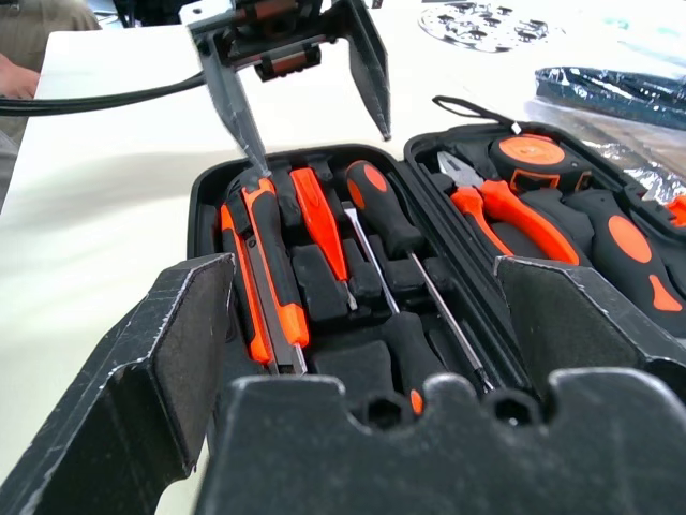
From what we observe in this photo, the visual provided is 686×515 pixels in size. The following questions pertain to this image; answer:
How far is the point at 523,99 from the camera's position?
17.09 inches

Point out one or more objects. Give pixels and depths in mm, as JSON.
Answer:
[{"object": "black-orange utility knife", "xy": [268, 258], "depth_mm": 229}]

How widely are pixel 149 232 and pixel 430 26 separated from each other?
522mm

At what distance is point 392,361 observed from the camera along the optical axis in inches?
7.76

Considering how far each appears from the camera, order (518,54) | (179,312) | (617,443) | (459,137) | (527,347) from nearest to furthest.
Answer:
1. (617,443)
2. (179,312)
3. (527,347)
4. (459,137)
5. (518,54)

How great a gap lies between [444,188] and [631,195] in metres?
0.123

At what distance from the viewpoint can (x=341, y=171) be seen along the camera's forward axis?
30.6cm

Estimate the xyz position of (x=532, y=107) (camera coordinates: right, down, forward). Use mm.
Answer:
(189, -142, 417)

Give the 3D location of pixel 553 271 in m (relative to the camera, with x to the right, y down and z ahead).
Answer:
(0.039, 0.003, 0.077)

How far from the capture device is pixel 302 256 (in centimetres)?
24.0

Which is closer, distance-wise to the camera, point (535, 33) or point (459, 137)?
point (459, 137)

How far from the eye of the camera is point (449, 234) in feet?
0.819

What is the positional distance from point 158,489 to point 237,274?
172 mm

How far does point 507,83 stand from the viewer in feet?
1.536

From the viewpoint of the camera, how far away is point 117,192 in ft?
1.029

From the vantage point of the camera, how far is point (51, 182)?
1.048 feet

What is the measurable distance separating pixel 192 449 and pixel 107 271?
0.740ft

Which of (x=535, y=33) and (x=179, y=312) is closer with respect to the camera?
(x=179, y=312)
